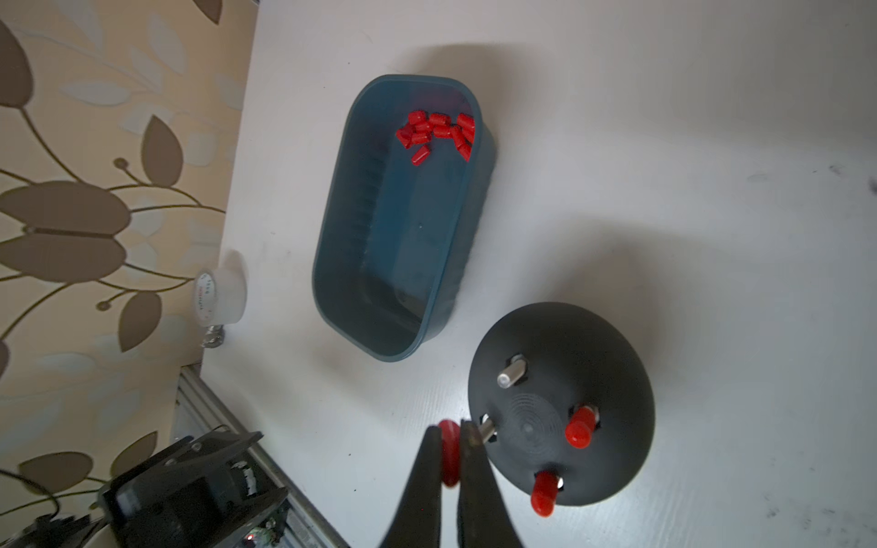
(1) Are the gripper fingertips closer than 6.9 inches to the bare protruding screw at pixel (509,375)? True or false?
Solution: true
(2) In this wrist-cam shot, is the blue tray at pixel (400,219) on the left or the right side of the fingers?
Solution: left
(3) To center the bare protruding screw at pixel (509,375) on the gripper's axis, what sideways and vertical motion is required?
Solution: right by 1.4 inches / down by 1.5 inches
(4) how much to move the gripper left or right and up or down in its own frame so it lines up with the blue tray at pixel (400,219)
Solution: left by 2.3 inches / down by 1.1 inches
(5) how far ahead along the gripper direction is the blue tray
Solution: 11.5 inches
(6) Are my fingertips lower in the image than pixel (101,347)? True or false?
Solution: true
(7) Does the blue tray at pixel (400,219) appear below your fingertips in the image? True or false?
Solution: false
